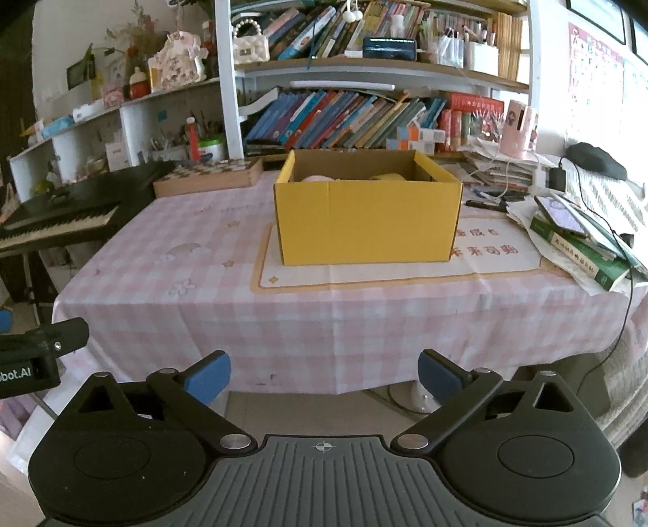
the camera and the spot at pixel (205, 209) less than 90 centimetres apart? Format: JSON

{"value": true}

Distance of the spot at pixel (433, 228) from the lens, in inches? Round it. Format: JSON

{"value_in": 15}

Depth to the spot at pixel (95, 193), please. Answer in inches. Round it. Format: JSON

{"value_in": 29}

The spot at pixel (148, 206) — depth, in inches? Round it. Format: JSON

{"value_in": 27}

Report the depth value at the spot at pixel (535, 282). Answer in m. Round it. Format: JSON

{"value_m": 0.37}

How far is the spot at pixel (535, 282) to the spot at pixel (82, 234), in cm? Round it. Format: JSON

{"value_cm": 99}

